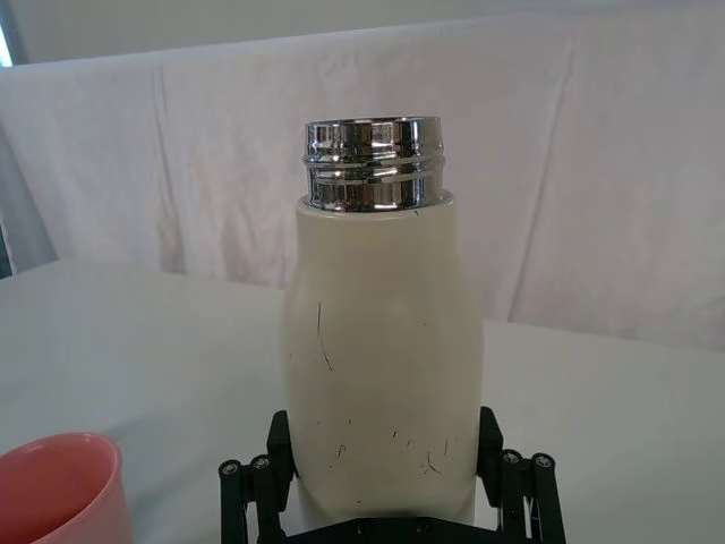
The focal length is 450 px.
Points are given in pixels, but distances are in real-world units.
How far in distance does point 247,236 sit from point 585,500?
537mm

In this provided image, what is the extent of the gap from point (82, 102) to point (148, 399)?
55.0 centimetres

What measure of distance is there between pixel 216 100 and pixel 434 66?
0.30 metres

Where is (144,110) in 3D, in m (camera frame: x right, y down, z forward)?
(-0.326, -0.248, 0.652)

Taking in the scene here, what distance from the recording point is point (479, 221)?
510 millimetres

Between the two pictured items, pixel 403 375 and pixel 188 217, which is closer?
pixel 403 375

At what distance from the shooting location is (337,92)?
20.92 inches

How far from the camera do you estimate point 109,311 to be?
0.55 m

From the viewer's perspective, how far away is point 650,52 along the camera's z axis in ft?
1.31

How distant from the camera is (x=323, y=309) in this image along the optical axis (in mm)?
121

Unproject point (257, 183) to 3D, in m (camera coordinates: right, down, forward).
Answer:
(-0.151, -0.134, 0.623)

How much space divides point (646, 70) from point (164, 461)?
0.52 m

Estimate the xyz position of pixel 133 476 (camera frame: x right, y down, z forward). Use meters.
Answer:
(-0.158, 0.134, 0.300)

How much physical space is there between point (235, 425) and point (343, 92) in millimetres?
389

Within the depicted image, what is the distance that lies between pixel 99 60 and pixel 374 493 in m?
0.76

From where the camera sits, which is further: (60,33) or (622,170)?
(60,33)

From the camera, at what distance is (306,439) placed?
140 mm

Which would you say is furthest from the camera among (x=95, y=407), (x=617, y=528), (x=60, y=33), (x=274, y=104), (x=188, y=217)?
(x=60, y=33)

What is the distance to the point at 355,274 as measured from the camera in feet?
0.38

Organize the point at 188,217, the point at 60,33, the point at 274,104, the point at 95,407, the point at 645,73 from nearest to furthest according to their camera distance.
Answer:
the point at 95,407
the point at 645,73
the point at 274,104
the point at 188,217
the point at 60,33

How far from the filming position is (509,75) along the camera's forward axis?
0.45 m

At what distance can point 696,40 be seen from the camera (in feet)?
1.27

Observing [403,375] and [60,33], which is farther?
[60,33]
